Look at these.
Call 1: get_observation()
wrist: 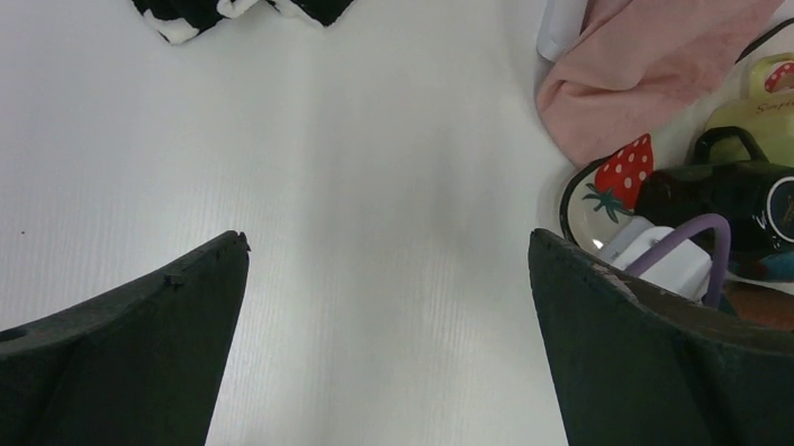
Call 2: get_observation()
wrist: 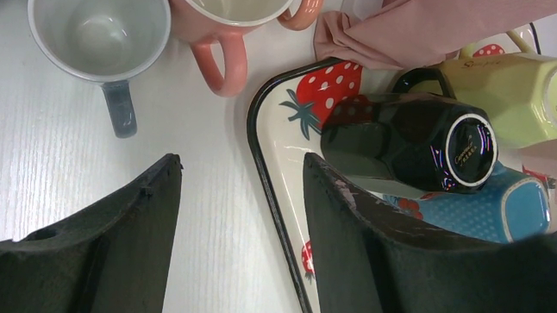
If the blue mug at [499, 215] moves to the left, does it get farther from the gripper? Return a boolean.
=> false
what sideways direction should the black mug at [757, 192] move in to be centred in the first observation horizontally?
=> left
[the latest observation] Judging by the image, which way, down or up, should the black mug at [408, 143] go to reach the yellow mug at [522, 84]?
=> up
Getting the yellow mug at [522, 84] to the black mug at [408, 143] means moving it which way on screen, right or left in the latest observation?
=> left
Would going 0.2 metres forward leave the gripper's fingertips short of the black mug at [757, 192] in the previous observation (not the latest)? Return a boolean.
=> false
